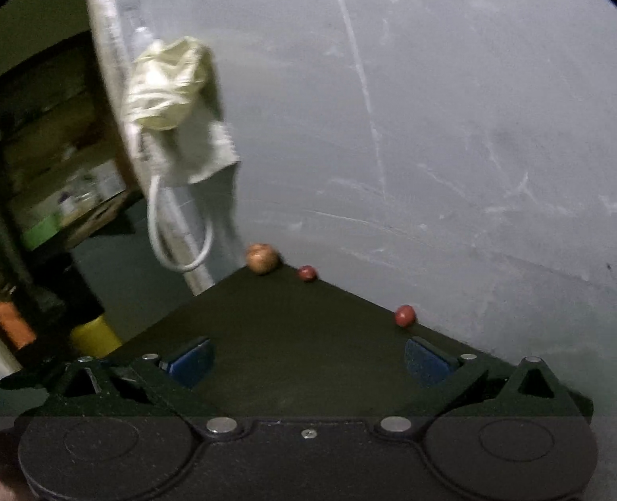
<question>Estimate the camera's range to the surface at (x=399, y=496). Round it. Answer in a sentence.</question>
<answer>The surface at (x=399, y=496) is at a depth of 3 centimetres.</answer>
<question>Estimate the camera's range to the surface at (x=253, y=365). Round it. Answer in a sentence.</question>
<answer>The surface at (x=253, y=365) is at a depth of 40 centimetres.</answer>
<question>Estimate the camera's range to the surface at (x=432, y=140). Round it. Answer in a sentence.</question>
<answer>The surface at (x=432, y=140) is at a depth of 26 centimetres.</answer>
